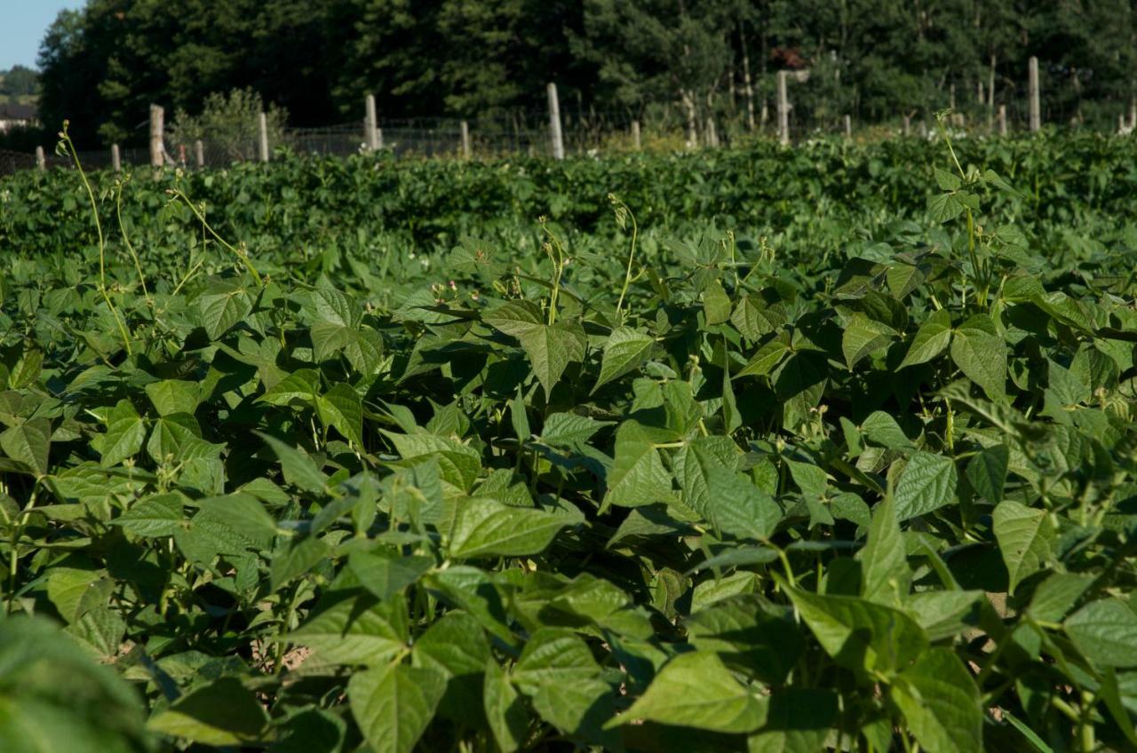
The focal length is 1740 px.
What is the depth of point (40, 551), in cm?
202.4
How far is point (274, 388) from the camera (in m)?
2.064
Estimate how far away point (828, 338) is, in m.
2.087
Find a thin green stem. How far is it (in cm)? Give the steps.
Pixel: (102, 239)
Endpoints: (66, 121), (128, 355)
Size in pixels = sqrt((128 - 66)^2 + (355 - 121)^2) = 242 px
Physical size: about 32.0 cm
Distance from the camera = focal length * physical size / size in pixels = 1740 * 32.0 / 242 = 230.1 cm
